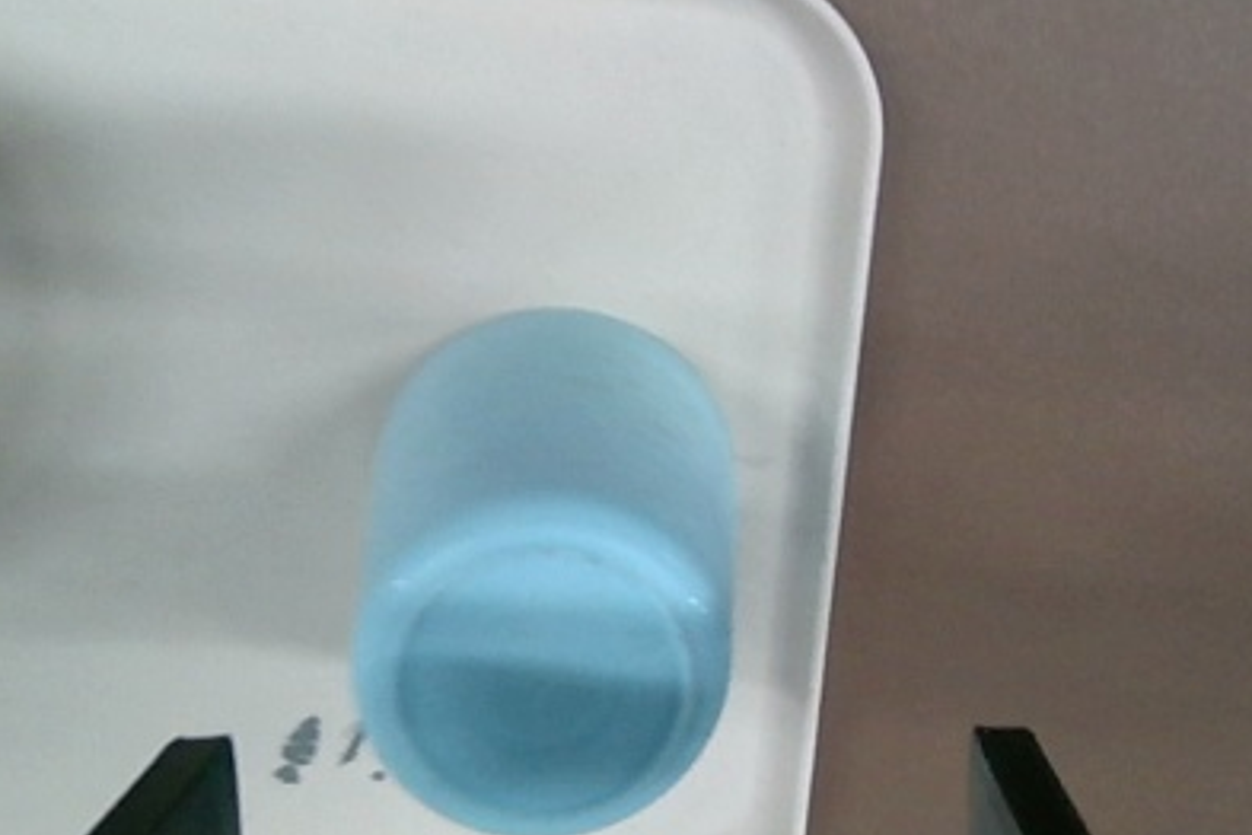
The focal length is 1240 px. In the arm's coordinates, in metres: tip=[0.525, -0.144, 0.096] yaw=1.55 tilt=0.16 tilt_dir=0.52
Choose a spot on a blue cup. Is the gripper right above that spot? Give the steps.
Blue cup: pixel (543, 610)
Where the gripper would land: (609, 707)
Offset right in the image ~ -0.008 m
Offset up in the image ~ 0.016 m
Image right, in the arm's axes = (cos(yaw), sin(yaw)) = (cos(1.55), sin(1.55)) = (0.021, 1.000)
Image up, in the arm's axes = (-sin(yaw), cos(yaw)) = (-1.000, 0.021)
Move = offset right * image right + offset up * image up = -0.008 * (0.021, 1.000) + 0.016 * (-1.000, 0.021) = (-0.016, -0.008) m
New position = tip + move = (0.525, -0.144) + (-0.016, -0.008) = (0.509, -0.152) m
Length of the move = sqrt((-0.016)**2 + (-0.008)**2) = 0.018 m
Lined up (within 0.02 m)? 0.018 < 0.02, so yes
